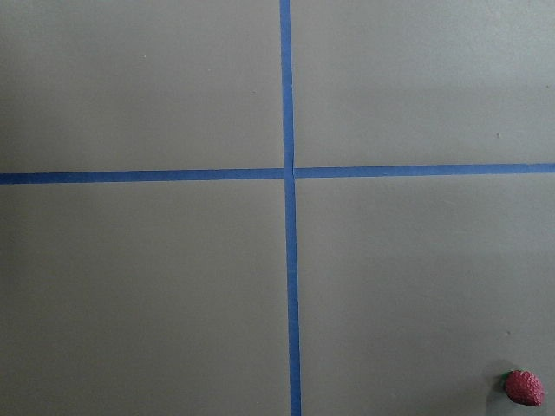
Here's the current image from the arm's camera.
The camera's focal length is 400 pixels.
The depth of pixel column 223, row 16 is 15.0 in.
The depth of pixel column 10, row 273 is 14.4 in.
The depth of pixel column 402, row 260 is 15.1 in.
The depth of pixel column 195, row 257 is 14.7 in.
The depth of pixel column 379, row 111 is 15.2 in.
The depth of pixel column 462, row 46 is 15.4 in.
